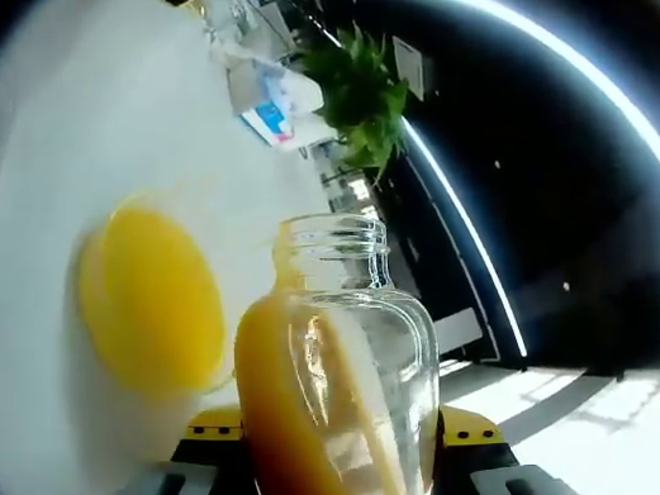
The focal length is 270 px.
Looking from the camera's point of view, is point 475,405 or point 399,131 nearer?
point 399,131

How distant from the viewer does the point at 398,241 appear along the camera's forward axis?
499.3 cm

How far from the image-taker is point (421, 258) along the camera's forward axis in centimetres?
483.6

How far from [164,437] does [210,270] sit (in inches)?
4.37

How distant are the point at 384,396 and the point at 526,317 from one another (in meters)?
4.199

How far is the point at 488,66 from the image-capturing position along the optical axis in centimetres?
201.9

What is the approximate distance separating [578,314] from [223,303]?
3.415 metres

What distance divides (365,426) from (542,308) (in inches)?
150.41

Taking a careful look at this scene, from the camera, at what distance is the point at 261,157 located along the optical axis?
0.390 meters

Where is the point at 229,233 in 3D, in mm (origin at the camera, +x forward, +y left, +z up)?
(212, 83, 13)

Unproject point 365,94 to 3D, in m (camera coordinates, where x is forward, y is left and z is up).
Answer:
(0.476, -0.065, 0.312)

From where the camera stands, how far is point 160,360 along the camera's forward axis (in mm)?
94

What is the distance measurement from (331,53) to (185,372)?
54.3 cm

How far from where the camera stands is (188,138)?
0.188 metres

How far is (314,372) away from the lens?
0.065m

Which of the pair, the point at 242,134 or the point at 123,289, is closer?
the point at 123,289

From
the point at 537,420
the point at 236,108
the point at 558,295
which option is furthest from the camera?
the point at 558,295

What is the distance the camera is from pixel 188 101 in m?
0.202

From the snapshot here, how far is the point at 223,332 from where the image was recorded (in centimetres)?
15.0

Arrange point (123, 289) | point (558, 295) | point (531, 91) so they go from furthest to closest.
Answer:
point (558, 295)
point (531, 91)
point (123, 289)

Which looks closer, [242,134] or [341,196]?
[242,134]

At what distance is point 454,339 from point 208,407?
535.3 cm

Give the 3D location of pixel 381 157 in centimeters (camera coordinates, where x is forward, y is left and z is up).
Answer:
(56.5, -11.1, 20.1)
